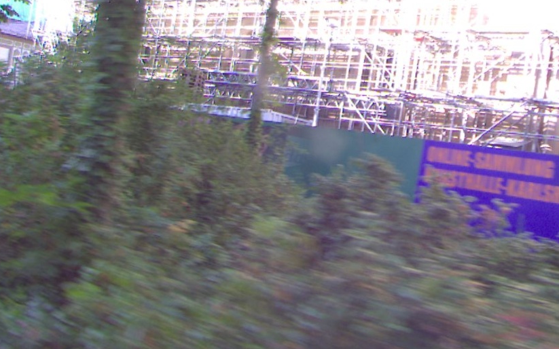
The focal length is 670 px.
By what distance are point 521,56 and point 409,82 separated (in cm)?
622

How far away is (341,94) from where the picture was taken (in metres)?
25.2

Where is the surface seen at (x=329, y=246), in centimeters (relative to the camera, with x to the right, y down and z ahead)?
(43, 58, 568)

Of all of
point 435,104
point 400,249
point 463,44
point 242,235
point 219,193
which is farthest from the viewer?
point 435,104

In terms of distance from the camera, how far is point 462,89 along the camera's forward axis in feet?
78.8

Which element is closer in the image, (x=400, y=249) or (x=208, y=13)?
(x=400, y=249)

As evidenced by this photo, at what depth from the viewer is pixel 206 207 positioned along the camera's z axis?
826cm

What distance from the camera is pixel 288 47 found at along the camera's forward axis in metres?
29.6

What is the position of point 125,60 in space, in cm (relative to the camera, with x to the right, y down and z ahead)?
(-85, -63, 403)

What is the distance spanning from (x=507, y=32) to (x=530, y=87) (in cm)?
207

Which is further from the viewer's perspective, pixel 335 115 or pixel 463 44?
pixel 335 115

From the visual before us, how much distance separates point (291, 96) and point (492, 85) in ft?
33.2

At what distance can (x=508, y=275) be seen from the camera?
21.1ft

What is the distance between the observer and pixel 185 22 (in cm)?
3697

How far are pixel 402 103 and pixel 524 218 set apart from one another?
12.9 metres

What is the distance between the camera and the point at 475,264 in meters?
6.44

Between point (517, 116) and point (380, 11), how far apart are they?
9.09 metres

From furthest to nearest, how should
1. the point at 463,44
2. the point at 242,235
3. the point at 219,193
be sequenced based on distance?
the point at 463,44 > the point at 219,193 > the point at 242,235

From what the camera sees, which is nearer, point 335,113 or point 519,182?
point 519,182

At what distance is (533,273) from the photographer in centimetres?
605

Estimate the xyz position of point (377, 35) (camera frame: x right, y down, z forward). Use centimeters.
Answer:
(330, -452, 2236)

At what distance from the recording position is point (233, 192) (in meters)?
7.66

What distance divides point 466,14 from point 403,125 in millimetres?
4514
